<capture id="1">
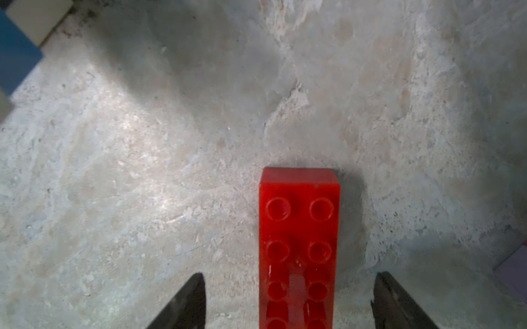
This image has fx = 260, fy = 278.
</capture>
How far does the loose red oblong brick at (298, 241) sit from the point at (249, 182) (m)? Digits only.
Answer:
0.033
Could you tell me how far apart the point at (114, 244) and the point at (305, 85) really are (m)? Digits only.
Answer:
0.114
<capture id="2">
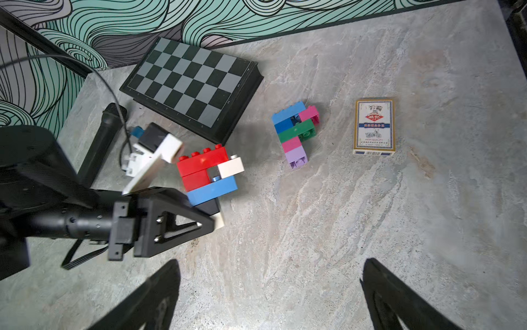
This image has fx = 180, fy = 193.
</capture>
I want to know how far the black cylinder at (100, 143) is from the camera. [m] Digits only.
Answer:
0.469
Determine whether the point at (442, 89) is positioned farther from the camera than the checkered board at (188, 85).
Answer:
no
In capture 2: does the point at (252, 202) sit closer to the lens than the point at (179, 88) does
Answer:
yes
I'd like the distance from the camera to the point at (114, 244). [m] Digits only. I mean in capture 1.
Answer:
0.135
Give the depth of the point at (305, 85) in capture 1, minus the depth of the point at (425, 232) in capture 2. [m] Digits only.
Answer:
-0.143
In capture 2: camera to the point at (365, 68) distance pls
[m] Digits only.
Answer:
0.363
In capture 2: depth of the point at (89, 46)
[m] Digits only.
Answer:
0.596
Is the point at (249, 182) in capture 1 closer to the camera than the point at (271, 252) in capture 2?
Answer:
yes
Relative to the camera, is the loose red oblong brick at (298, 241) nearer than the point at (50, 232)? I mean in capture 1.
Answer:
yes
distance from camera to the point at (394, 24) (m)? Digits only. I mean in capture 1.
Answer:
0.101
